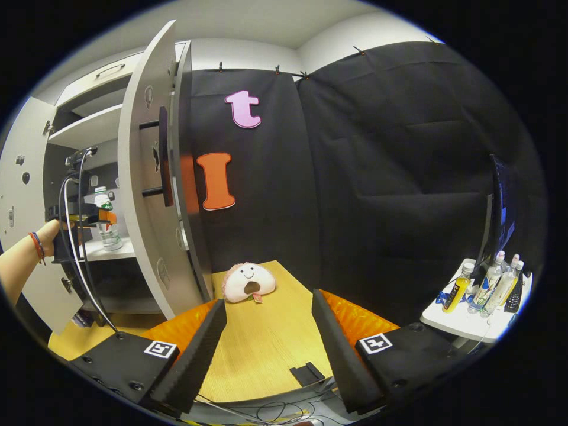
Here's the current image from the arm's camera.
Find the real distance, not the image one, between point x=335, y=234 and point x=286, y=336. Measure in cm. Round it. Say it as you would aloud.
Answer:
Seventy-six centimetres
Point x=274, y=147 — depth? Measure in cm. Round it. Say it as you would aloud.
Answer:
One hundred two centimetres
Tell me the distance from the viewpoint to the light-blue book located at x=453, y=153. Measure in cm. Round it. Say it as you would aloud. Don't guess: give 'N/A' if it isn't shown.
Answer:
N/A
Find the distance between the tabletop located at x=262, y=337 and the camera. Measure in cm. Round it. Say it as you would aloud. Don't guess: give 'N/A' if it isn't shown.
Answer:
Forty-six centimetres
